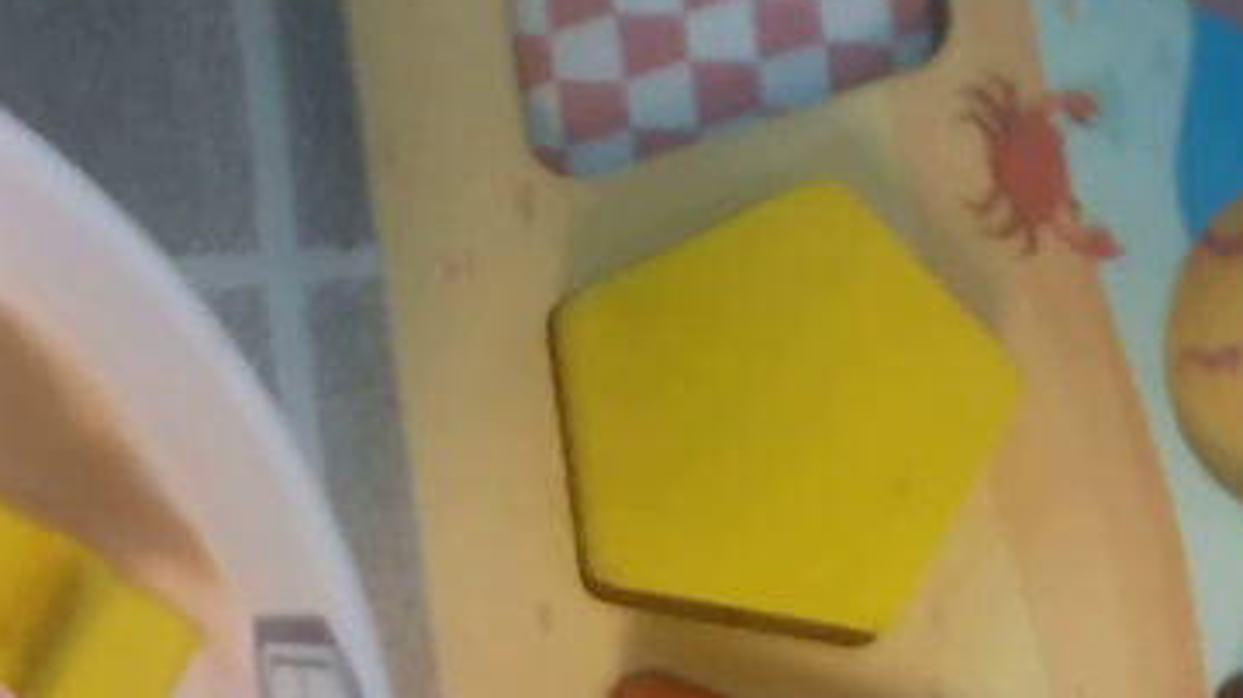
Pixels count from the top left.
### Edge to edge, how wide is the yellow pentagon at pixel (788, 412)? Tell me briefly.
Maybe 3.6 centimeters.

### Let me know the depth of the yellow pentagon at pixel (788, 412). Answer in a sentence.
It's roughly 16.5 centimeters from the lens.

